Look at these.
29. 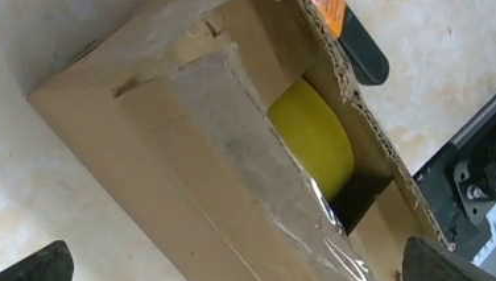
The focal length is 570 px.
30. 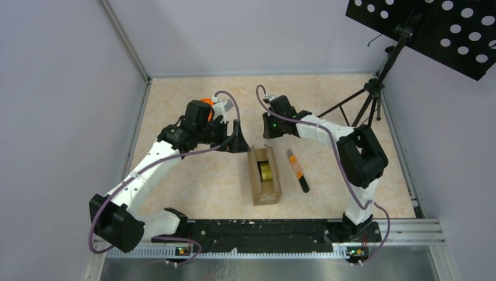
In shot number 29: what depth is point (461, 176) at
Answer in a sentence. From where the picture was taken, point (461, 176) is about 51 centimetres away.
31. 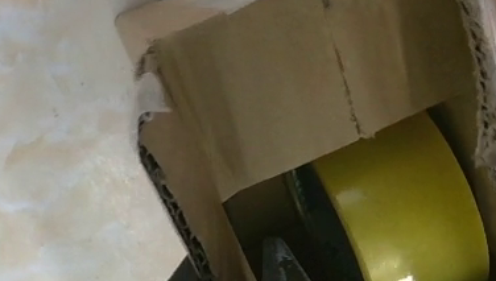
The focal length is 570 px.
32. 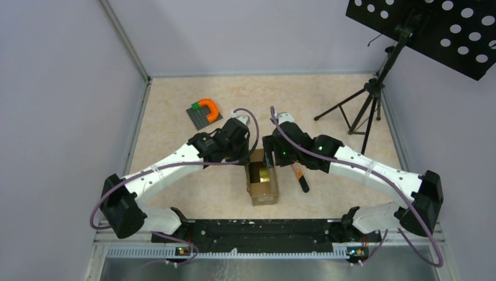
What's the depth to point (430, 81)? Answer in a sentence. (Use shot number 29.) The estimated depth of point (430, 81) from the camera is 49 centimetres.
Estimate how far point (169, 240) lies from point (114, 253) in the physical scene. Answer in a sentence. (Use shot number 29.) Measured in 3D, the distance from point (114, 253) to point (169, 240) is 5 centimetres.
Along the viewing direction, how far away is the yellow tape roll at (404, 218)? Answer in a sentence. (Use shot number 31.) The range from the camera to the yellow tape roll at (404, 218) is 16 centimetres.
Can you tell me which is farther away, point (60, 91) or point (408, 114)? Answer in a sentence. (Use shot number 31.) For point (60, 91) versus point (408, 114), the deeper object is point (60, 91).
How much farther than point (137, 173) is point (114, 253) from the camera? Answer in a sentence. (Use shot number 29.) Point (114, 253) is more remote from the camera than point (137, 173) by 8 centimetres.
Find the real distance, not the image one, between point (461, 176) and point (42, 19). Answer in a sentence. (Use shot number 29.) distance from point (461, 176) to point (42, 19) is roughly 38 centimetres
